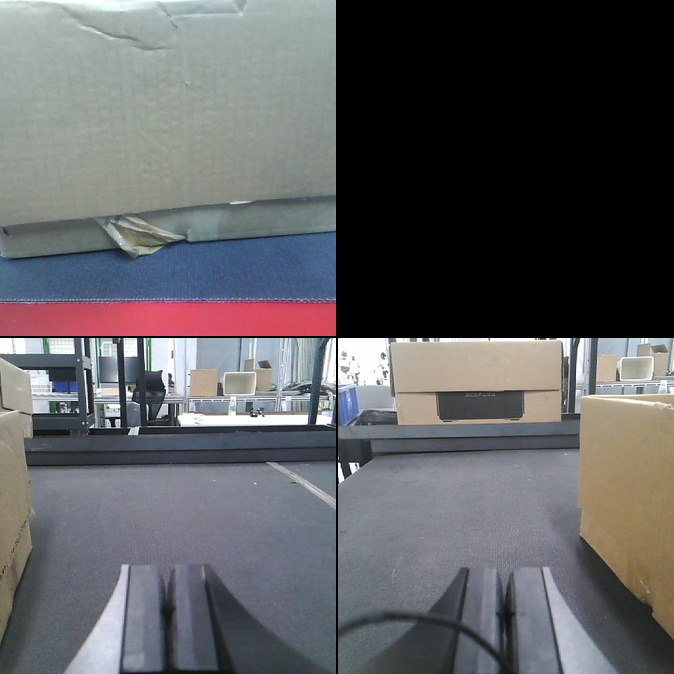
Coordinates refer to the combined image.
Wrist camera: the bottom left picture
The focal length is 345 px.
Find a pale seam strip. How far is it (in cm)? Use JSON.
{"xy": [330, 502], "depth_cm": 68.2}
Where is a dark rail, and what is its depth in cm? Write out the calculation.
Location: (204, 446)
Edge pixels: (205, 434), (206, 462)
Size in the image = √((206 − 205)² + (462 − 434)²) = 28 px
Actual size ≈ 8.1 cm
Depth = focal length × actual size / size in the image = 345 × 8.1 / 28 = 99.8 cm
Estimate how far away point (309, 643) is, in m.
0.331
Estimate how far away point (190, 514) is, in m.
0.636
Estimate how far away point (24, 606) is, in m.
0.389
